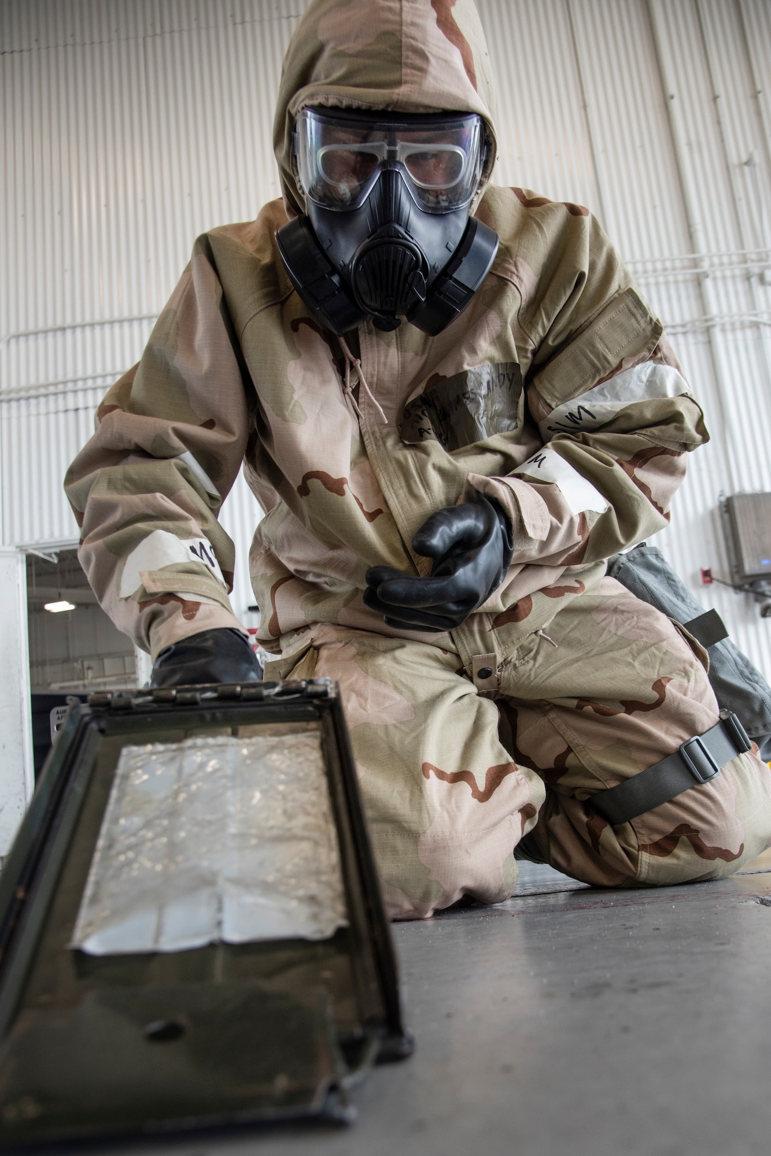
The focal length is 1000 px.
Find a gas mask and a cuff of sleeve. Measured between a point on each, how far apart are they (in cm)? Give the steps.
Gas mask: pixel (388, 217), depth: about 92.8 cm
Cuff of sleeve: pixel (187, 621), depth: about 85.8 cm
Difference in the image plane: about 40.9 cm
Depth difference = 92.8 - 85.8 = 7.0 cm
Straight-line distance = sqrt(difference in the image plane^2 + depth difference^2) = sqrt(40.9^2 + 7.0^2) = 41.5 cm
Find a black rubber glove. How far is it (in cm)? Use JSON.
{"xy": [452, 571], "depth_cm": 89.9}
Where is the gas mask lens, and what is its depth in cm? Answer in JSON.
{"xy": [390, 145], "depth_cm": 92.2}
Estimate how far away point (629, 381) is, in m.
1.110
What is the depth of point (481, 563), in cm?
92.2
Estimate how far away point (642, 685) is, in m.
1.050
